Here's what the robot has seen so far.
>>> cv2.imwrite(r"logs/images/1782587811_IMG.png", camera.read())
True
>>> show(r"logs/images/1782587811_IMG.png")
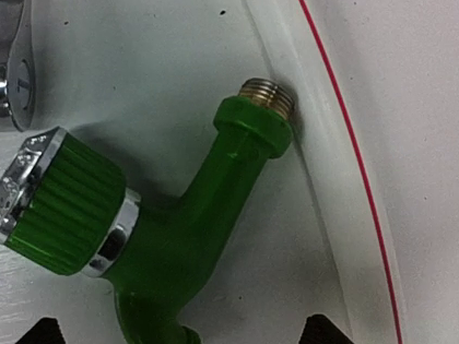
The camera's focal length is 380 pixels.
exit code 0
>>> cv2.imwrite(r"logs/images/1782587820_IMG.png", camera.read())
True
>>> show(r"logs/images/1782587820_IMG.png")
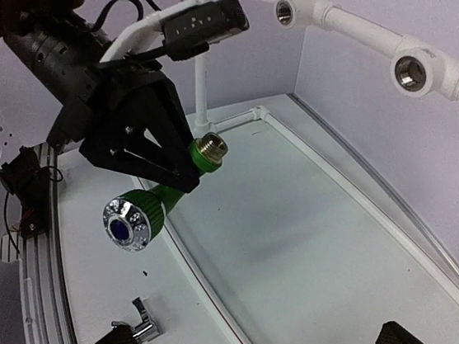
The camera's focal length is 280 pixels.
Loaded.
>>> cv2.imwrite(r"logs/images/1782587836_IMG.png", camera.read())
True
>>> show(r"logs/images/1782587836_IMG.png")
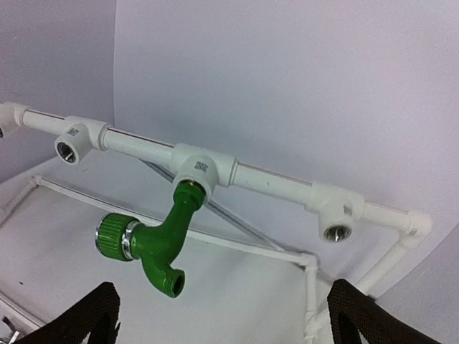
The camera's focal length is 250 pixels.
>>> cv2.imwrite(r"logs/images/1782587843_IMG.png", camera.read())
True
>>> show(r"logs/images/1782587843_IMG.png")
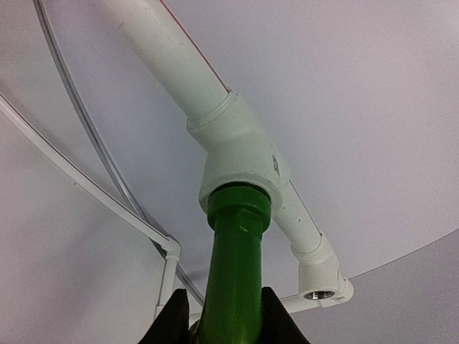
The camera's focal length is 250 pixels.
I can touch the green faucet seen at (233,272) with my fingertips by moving 0 centimetres right, 2 centimetres up and 1 centimetre back.
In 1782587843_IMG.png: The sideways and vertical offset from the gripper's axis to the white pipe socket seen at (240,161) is 0 centimetres right and 4 centimetres up.
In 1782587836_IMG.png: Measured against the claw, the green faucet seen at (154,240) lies left.
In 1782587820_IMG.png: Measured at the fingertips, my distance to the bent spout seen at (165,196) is 15 centimetres.
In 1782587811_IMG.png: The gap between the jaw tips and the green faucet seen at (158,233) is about 3 centimetres.
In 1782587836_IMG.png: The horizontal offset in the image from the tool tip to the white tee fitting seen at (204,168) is 2 centimetres left.
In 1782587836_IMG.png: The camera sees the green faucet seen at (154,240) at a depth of 17 centimetres.
